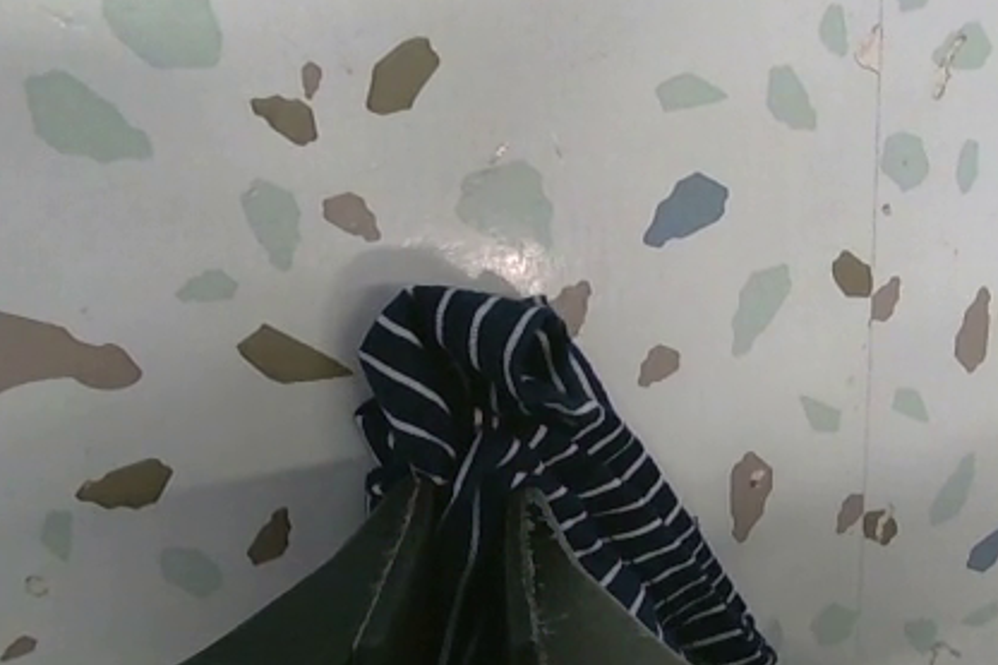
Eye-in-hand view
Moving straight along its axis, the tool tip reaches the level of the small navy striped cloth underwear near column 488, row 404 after 1.4 centimetres.
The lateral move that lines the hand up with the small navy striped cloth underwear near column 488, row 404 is 0.3 centimetres right.
